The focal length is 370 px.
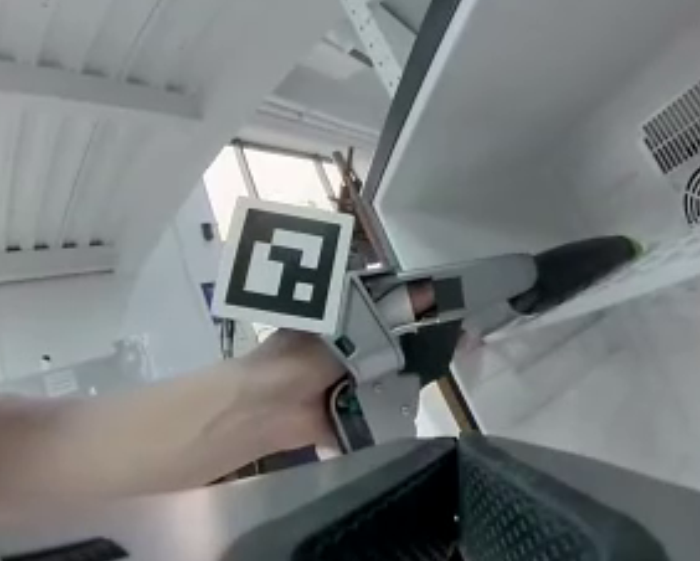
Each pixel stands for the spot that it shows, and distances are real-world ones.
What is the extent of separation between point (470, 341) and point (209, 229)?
13.853ft

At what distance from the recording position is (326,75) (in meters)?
4.93

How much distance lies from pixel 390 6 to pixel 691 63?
81.0 cm

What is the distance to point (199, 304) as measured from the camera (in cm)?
376.9

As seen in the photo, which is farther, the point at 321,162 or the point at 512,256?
the point at 321,162

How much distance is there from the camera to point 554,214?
362 mm

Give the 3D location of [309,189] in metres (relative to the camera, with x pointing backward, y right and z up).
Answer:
(-5.949, -0.673, 1.413)

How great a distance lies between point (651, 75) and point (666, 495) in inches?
12.78

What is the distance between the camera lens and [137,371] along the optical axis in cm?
317.6

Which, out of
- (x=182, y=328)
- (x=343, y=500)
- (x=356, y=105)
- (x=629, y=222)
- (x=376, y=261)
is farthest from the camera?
(x=356, y=105)

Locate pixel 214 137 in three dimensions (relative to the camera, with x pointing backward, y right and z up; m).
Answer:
(-2.222, -0.844, 0.837)

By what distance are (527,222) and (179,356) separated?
11.889 ft

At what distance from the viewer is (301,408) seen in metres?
0.22

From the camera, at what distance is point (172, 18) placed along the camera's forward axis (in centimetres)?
158.5

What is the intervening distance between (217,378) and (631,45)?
1.138 ft

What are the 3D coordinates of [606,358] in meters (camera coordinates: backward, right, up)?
(-0.329, 0.263, -0.089)

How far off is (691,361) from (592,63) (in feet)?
0.99

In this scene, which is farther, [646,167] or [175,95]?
[175,95]

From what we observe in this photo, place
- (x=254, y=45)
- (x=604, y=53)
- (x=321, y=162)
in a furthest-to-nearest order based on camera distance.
(x=321, y=162)
(x=254, y=45)
(x=604, y=53)

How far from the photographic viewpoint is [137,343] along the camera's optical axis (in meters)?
3.25

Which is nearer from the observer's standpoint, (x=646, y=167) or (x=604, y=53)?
(x=604, y=53)

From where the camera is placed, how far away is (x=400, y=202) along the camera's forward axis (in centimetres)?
33.8

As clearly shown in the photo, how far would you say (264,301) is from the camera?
0.19 metres
